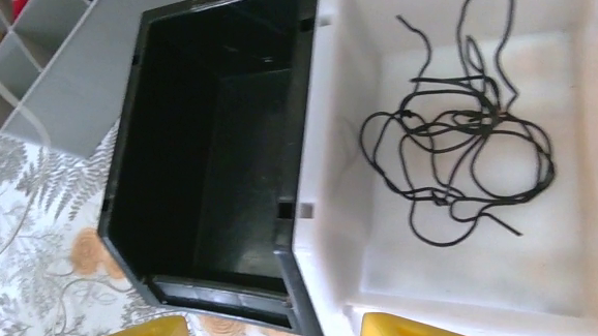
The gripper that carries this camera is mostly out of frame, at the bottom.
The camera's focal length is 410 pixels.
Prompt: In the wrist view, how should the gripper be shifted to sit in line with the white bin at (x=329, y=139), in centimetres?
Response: right: 2.5, up: 1.4

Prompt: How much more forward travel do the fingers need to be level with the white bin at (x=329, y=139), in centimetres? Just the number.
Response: 9.6

